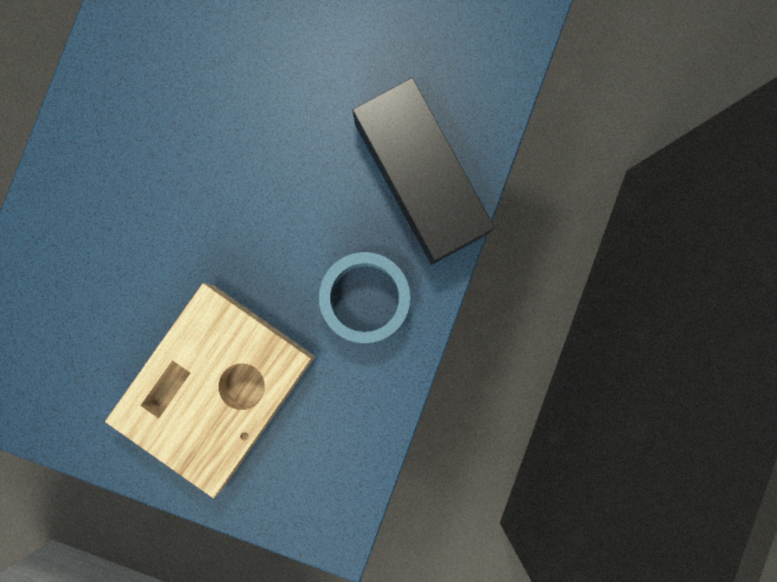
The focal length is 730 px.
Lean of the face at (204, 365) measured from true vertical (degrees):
90
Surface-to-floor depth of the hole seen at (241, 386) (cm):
4.2
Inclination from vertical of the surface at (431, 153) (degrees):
90
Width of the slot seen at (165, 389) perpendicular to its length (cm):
2.5
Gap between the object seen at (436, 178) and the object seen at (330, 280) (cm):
3.5
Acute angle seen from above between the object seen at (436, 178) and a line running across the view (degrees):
62
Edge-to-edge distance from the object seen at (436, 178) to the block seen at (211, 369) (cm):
17.1
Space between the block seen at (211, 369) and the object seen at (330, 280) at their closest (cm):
3.9
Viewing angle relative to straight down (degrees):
2
